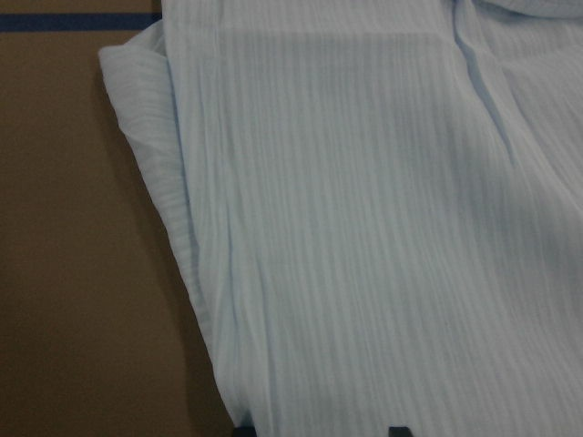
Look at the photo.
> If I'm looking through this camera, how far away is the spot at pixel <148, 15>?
It's about 20.4 centimeters away.
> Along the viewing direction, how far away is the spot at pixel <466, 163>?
The spot at pixel <466, 163> sits about 19.7 centimeters away.
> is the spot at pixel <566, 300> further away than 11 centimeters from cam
yep
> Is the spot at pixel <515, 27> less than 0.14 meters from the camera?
nope
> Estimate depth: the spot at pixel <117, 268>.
It's about 17.0 centimeters away.
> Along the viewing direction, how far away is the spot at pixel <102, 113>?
The spot at pixel <102, 113> sits about 18.8 centimeters away.
